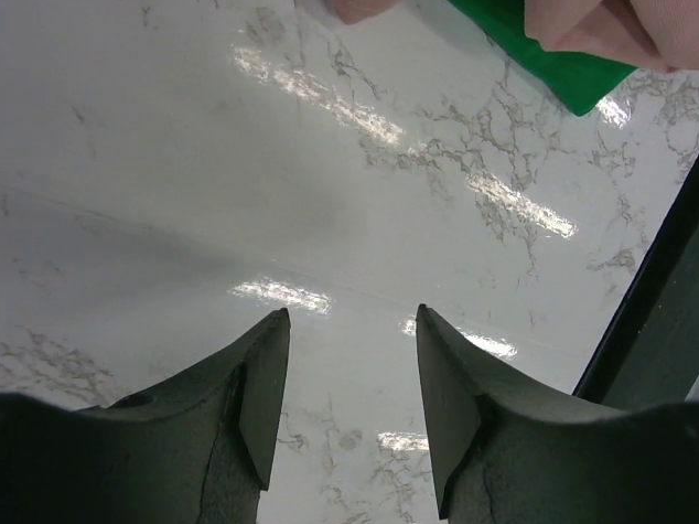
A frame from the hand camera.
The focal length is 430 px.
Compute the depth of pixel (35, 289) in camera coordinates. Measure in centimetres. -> 14.7 centimetres
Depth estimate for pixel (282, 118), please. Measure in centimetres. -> 16.3 centimetres
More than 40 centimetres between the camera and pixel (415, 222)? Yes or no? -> no
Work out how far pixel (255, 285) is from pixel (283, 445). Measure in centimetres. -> 8.6 centimetres
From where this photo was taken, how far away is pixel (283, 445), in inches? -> 8.3 inches
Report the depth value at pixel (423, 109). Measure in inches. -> 7.3 inches
